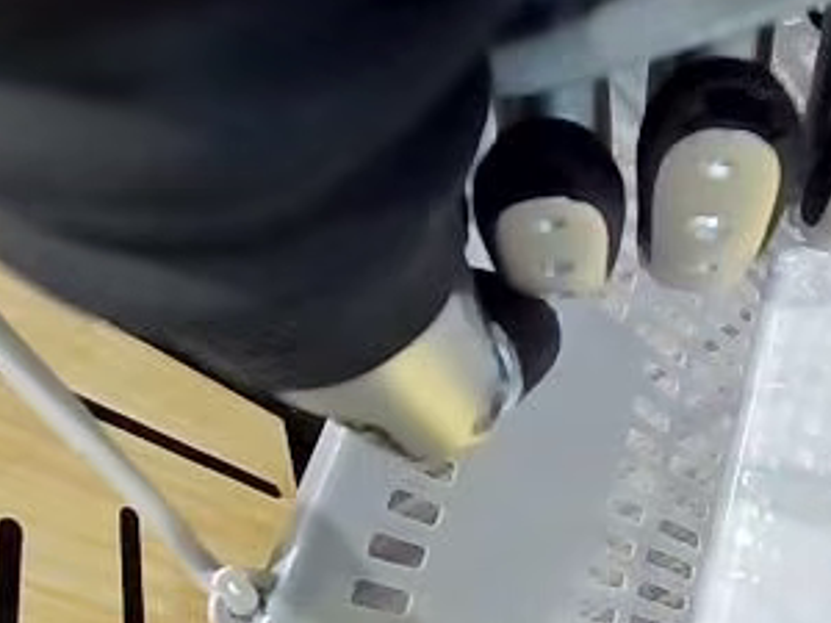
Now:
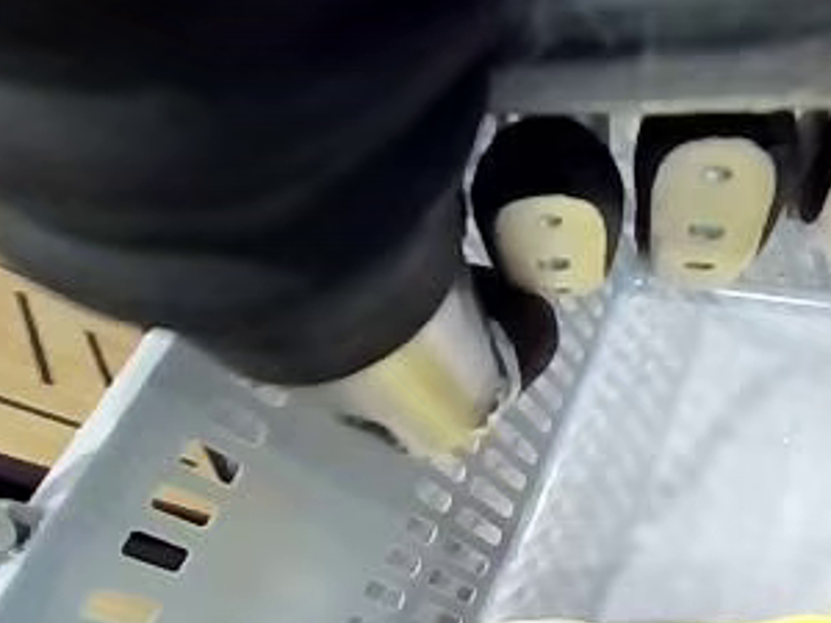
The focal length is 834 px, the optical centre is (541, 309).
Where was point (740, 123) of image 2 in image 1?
on the gripper
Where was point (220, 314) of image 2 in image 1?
on the gripper
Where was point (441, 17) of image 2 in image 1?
on the gripper
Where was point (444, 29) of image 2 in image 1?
on the gripper
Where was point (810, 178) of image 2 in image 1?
on the gripper
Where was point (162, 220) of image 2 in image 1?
on the gripper
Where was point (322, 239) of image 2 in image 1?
on the gripper
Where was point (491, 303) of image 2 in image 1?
on the gripper
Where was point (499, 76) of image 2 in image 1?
on the gripper
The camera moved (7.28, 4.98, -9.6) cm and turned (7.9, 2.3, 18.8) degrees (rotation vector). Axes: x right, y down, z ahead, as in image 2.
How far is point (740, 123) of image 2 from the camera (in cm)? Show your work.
In image 1: it moves with the camera, so can't triangulate
Depth: about 8.7 cm
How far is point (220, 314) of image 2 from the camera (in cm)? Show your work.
In image 1: it moves with the camera, so can't triangulate
Depth: about 7.4 cm
